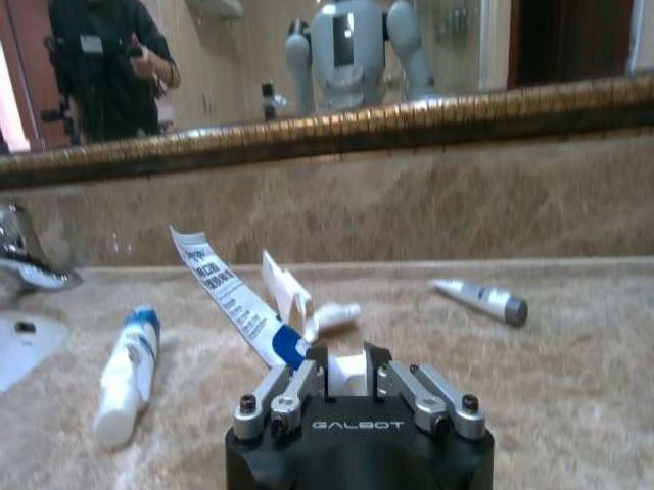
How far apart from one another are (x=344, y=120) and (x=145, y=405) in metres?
0.354

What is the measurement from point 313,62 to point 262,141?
89.4 centimetres

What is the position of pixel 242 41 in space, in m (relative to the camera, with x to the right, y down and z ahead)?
(-0.622, -1.131, 2.371)

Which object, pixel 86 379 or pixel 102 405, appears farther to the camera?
pixel 86 379

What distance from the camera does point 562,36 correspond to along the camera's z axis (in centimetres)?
114.1

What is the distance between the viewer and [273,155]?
520mm

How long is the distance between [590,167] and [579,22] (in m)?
0.893

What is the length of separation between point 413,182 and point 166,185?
0.416 meters

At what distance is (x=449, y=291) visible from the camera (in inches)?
16.00

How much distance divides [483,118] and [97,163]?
632 mm

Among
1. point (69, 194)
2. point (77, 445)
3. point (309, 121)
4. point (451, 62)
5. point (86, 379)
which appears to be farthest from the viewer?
point (451, 62)

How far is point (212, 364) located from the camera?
0.345 m

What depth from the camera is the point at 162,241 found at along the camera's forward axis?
0.598 metres

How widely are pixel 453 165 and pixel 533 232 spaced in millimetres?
131

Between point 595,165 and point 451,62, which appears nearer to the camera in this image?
point 595,165

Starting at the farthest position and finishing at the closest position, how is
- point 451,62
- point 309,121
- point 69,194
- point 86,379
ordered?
point 451,62 > point 69,194 > point 309,121 > point 86,379

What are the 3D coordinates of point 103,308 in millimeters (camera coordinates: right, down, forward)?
(-336, 64, 491)

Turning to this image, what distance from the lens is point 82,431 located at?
0.282m

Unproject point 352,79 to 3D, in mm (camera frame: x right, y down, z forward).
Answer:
(84, -482, 1234)

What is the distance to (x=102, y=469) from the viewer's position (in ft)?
0.806

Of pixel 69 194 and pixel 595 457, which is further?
pixel 69 194

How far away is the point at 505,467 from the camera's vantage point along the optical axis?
21.2 cm

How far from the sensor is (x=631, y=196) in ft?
1.378
